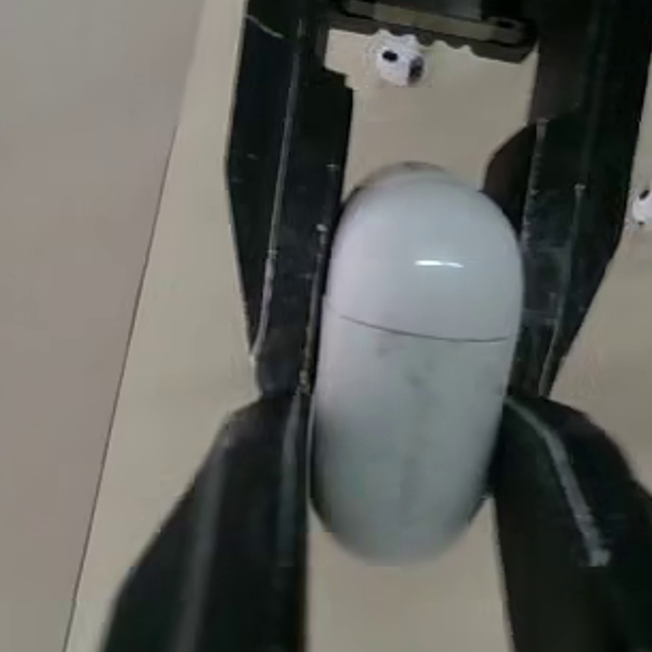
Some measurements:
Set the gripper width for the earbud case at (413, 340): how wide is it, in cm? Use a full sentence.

A grasp on the earbud case at (413, 340) requires a jaw opening of about 2.0cm.

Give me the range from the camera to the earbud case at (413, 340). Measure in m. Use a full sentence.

The estimated depth of the earbud case at (413, 340) from the camera is 0.082m.

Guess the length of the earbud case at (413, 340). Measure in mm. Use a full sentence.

Along its longest axis, the earbud case at (413, 340) measures 42mm.

